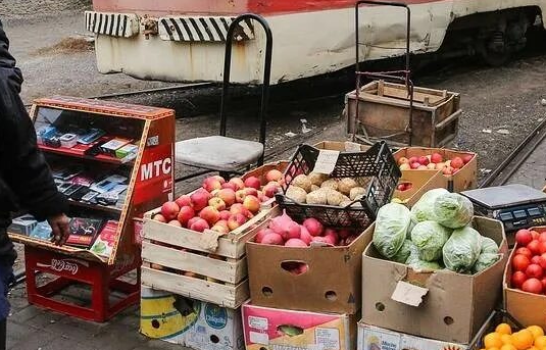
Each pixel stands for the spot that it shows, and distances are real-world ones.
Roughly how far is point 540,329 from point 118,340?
2.11m

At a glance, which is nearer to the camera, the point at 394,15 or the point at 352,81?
the point at 394,15

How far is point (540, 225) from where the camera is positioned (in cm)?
424

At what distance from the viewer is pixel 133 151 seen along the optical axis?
4525 mm

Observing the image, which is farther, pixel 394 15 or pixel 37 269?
pixel 394 15

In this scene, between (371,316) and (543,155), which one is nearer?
(371,316)

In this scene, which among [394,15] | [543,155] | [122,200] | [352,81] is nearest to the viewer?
[122,200]

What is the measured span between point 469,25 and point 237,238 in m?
7.87

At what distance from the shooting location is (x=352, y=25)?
850cm

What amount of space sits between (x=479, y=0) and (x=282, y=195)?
7.23 m

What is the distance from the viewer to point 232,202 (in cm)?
440

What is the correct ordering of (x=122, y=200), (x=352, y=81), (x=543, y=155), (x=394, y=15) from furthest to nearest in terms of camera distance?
(x=352, y=81)
(x=394, y=15)
(x=543, y=155)
(x=122, y=200)

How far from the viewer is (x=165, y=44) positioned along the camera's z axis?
8.23 m

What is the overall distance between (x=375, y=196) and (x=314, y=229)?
405mm

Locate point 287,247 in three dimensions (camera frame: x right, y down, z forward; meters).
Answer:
(0.07, 0.33, 3.76)

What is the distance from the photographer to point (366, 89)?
760 cm

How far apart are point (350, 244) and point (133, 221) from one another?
51.0 inches

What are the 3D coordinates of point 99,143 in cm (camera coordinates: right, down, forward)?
(-99, -18, 466)

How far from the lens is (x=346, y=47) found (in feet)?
27.9

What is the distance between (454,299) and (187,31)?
16.8 ft

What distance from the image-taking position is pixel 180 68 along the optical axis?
8.18m

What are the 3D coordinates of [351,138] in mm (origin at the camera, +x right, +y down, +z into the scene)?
(678, -319, 6974)

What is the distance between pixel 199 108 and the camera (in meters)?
9.59
